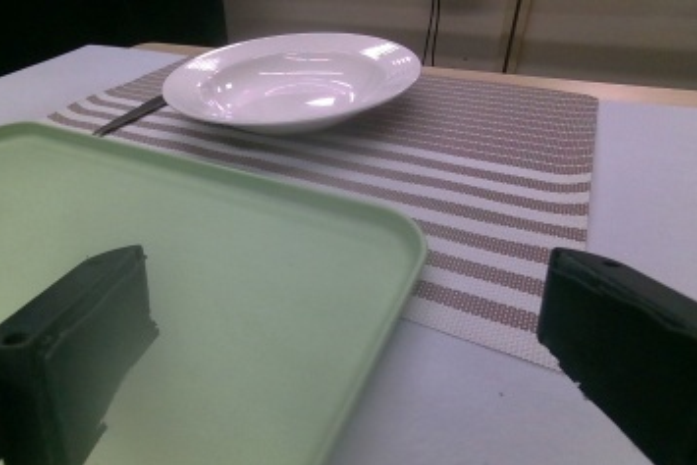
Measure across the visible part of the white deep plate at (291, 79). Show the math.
Actual size: about 20.0 cm
Opposite edges: (163, 83), (415, 83)
Size in pixels = 415 - 163 = 252 px
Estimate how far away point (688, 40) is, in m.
1.120
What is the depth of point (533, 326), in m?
0.176
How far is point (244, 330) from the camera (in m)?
0.185
